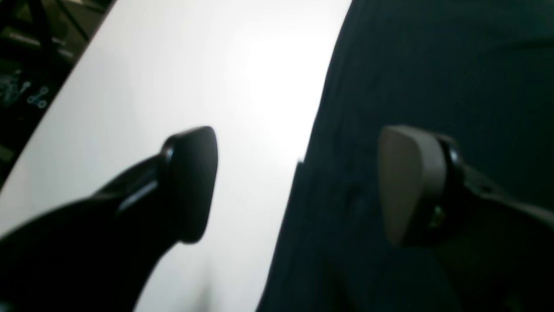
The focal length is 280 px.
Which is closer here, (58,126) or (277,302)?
(277,302)

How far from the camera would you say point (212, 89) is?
0.266 meters

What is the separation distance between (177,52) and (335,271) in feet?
0.818

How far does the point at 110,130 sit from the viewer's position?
0.270m

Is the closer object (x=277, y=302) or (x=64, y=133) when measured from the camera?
(x=277, y=302)

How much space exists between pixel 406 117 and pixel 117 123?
0.255 metres

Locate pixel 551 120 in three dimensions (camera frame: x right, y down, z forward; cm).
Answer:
(19.7, -2.6, 18.3)

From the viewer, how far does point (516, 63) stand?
0.669 feet

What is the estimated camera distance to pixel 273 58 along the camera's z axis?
10.45 inches

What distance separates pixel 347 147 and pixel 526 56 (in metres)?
0.157

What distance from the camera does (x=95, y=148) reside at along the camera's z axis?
0.873ft

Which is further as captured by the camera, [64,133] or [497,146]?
[64,133]

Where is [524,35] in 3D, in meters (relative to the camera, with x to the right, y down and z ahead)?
(0.200, -0.097, 0.208)

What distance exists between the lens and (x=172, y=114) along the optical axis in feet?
0.866

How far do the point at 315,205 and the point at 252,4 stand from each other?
214 millimetres

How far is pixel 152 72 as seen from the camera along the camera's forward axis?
11.20 inches

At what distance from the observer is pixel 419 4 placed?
257 millimetres

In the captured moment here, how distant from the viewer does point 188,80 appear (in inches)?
10.77

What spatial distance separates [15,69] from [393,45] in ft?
4.518

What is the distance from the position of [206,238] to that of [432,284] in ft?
0.530

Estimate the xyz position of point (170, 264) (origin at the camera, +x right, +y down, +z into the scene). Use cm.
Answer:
(-8.0, 8.2, 21.7)
